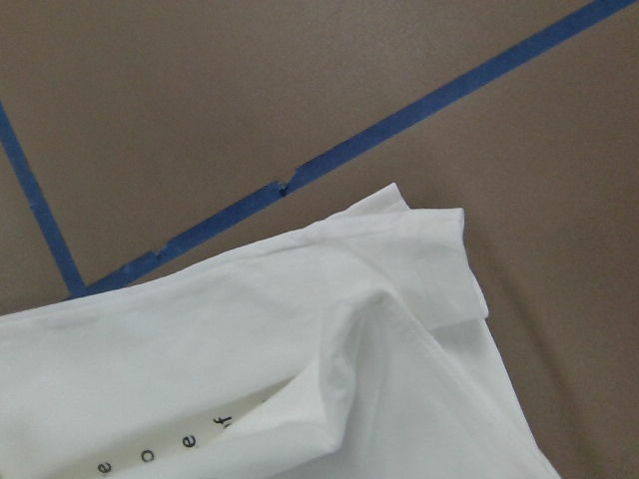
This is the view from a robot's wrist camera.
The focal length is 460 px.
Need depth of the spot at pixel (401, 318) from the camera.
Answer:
21.3 centimetres
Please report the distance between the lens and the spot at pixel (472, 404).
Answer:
20.8 centimetres
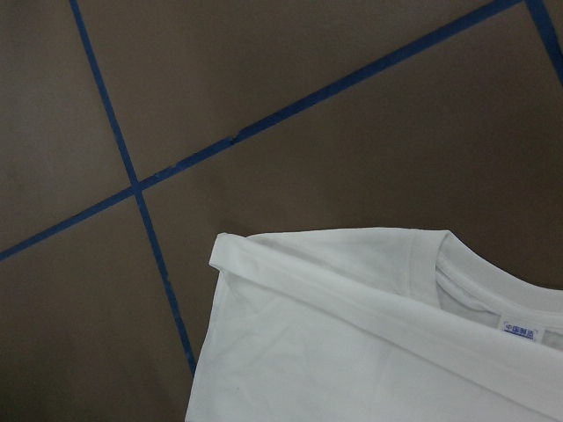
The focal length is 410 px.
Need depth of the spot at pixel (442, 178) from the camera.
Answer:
32.2 centimetres
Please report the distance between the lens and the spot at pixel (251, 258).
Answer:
38.2 centimetres
